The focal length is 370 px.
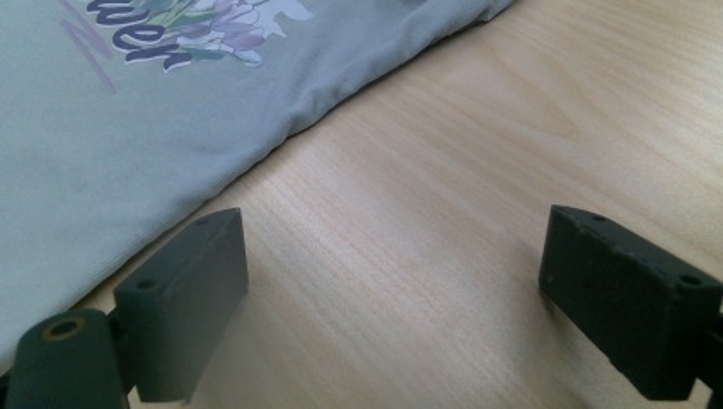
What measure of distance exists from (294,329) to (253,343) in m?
0.011

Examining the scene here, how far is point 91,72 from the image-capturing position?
0.467ft

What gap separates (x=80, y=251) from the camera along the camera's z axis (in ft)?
0.348

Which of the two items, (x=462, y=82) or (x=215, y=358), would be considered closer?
(x=215, y=358)

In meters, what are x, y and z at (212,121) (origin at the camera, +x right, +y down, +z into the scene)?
(-0.052, -0.029, 0.129)

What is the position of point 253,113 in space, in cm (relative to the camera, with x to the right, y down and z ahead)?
(-3.8, -3.2, 13.0)

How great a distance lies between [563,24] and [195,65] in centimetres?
15.1

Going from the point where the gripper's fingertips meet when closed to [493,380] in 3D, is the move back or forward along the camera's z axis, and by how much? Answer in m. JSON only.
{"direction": "back", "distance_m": 0.022}

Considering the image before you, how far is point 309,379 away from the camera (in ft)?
0.298

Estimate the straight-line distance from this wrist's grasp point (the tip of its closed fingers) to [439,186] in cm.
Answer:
2.0

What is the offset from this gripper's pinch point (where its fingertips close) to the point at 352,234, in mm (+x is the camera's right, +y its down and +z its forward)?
(-11, 2, -3)

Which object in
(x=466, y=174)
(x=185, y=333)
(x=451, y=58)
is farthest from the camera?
(x=451, y=58)

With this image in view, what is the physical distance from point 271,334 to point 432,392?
43 millimetres

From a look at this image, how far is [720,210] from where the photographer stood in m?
0.112

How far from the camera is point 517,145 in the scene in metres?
0.124

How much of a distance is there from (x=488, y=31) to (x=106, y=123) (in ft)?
0.494

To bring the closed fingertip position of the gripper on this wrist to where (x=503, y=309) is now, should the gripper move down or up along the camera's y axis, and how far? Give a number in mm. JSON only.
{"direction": "down", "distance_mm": 22}

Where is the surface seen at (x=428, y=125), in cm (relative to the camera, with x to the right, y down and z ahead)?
(2.4, -2.7, 12.9)

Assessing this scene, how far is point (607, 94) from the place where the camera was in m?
0.135

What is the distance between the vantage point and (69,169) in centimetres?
12.0

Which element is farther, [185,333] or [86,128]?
[86,128]

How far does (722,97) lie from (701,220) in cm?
5.7

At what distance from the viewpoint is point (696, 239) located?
0.107 meters

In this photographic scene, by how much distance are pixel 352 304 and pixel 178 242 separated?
0.155 feet

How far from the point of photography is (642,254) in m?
0.064

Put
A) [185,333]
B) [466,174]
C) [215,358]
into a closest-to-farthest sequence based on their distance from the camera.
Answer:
[185,333]
[215,358]
[466,174]

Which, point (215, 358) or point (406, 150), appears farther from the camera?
point (406, 150)
